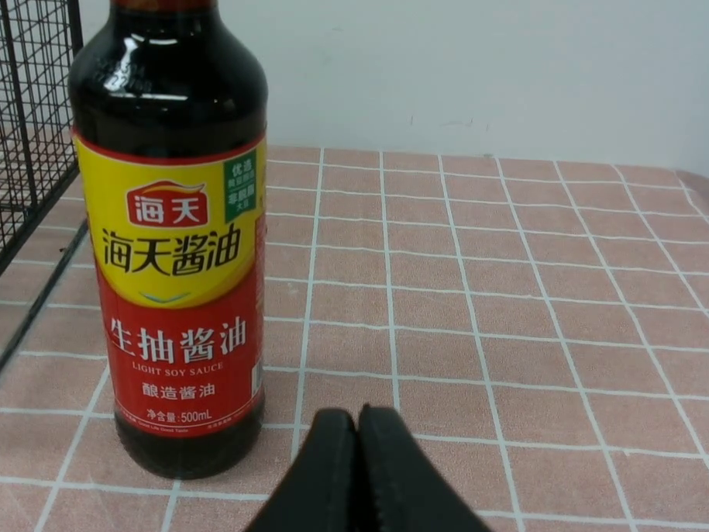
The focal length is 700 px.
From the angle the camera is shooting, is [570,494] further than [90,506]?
No

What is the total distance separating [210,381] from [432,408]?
0.410ft

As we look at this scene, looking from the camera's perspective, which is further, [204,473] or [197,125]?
[204,473]

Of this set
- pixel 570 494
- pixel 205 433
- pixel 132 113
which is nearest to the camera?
pixel 570 494

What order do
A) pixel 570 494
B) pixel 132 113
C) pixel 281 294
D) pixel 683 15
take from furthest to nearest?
pixel 683 15
pixel 281 294
pixel 132 113
pixel 570 494

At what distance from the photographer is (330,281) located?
0.412m

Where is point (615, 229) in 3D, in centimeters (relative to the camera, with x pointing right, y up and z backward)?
(18.2, 2.6, -50.4)

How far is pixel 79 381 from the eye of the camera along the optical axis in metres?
0.320

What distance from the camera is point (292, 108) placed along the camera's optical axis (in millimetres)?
559

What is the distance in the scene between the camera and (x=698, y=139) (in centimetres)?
58.9

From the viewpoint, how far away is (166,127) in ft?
0.612

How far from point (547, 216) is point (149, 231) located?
0.365m

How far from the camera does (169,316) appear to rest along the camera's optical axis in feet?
0.739

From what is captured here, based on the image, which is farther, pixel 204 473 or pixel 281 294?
pixel 281 294

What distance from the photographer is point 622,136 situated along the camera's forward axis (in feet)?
1.922

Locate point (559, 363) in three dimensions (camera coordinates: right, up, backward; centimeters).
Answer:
(10.7, -5.1, -37.4)

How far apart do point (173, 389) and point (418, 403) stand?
0.434 feet

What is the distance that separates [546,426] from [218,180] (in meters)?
0.210

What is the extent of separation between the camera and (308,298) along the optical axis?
1.296 feet

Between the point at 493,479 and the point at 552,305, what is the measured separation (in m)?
0.145

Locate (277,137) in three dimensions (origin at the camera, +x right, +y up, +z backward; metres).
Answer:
(-0.063, 0.105, -0.572)

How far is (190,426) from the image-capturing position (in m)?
0.260

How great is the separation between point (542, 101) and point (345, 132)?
157mm
